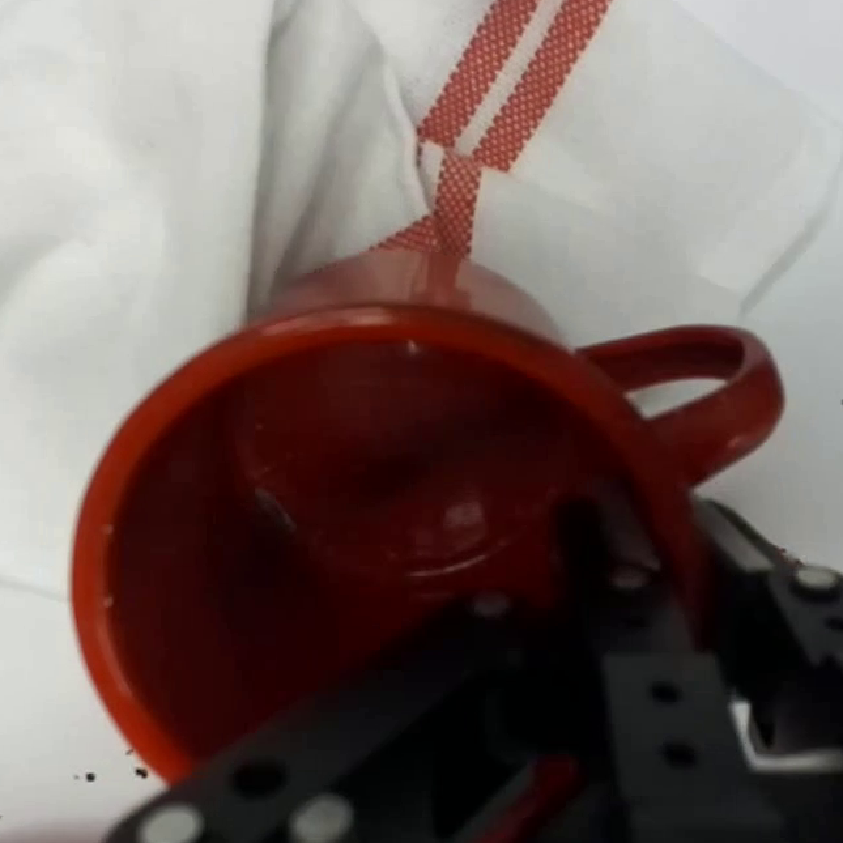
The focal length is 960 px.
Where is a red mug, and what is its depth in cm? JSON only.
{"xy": [339, 473], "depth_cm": 21.3}
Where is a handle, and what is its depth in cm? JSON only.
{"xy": [710, 428], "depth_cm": 15.7}
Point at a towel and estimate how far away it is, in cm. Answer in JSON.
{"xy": [205, 124], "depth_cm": 19.2}
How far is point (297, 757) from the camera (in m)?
0.09
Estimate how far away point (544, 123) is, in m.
0.22
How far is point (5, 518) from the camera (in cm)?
24.2
